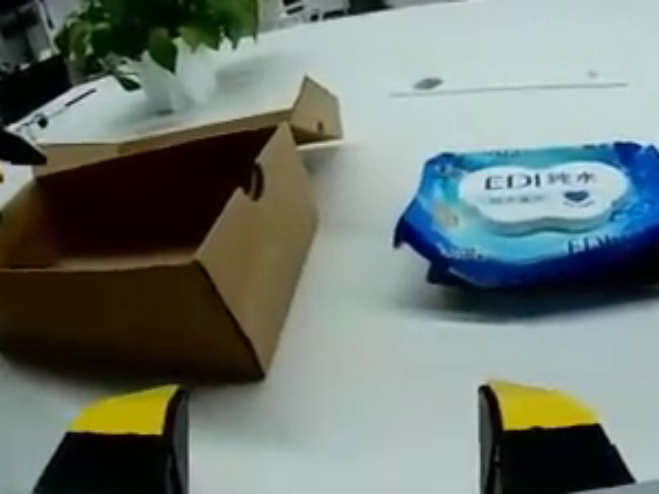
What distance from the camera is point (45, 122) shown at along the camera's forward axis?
1.157 meters

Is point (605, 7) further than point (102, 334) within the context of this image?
Yes

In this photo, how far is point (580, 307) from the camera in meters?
0.237

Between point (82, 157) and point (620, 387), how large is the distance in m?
0.558

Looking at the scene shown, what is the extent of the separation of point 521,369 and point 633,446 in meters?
0.074

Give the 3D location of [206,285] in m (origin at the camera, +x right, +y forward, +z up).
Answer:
(-0.060, 0.220, -0.019)

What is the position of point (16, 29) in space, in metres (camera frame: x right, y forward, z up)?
(-4.067, 4.505, 2.645)

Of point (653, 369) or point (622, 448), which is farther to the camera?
point (653, 369)

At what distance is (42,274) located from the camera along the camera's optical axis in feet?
0.808

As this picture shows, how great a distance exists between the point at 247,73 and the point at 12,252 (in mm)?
619

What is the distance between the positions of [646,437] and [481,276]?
126mm

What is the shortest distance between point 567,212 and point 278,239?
0.577 feet

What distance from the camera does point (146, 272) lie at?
222 millimetres

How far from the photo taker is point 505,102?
468 mm

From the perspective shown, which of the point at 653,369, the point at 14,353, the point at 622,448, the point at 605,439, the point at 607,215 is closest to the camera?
the point at 605,439

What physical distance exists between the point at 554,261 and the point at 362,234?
15.7 centimetres

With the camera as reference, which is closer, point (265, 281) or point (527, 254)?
point (527, 254)

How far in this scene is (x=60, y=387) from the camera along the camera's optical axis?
0.291 metres

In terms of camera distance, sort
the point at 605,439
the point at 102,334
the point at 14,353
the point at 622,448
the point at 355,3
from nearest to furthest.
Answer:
the point at 605,439, the point at 622,448, the point at 102,334, the point at 14,353, the point at 355,3

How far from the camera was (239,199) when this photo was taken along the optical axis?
0.251m

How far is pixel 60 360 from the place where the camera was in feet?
1.034

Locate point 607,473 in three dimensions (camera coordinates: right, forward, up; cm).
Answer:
(5.0, 6.7, -4.3)

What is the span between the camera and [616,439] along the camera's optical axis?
0.171 metres
